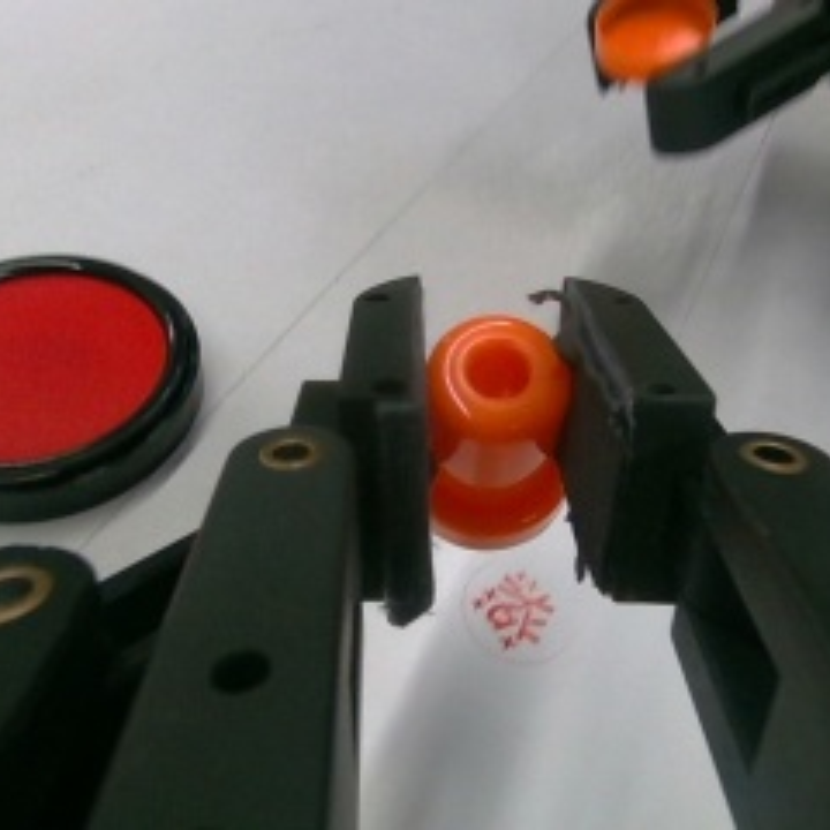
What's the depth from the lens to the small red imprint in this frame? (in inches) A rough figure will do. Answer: roughly 6 inches
